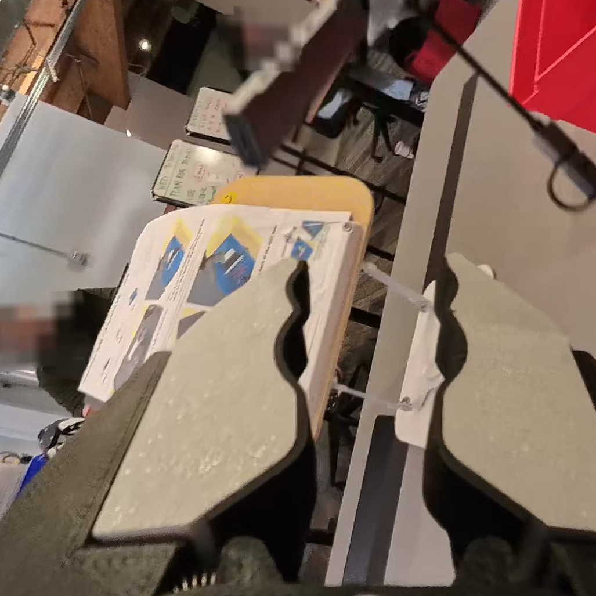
**Question:** Which of the point at column 404, row 450 and the point at column 476, row 476 is at the greater distance from the camera?
A: the point at column 476, row 476
B: the point at column 404, row 450
**Answer:** B

**Question:** Which of the point at column 419, row 513 and the point at column 532, row 387 is at the greater distance from the camera?
A: the point at column 419, row 513
B: the point at column 532, row 387
**Answer:** A

**Question:** Which of the point at column 347, row 87 and the point at column 39, row 65 is at the greater distance from the camera?
A: the point at column 347, row 87
B: the point at column 39, row 65
**Answer:** B

**Question:** Please tell me the depth of the point at column 138, row 209 as seen from the camera.
A: 4.872 m
B: 2.532 m
**Answer:** A

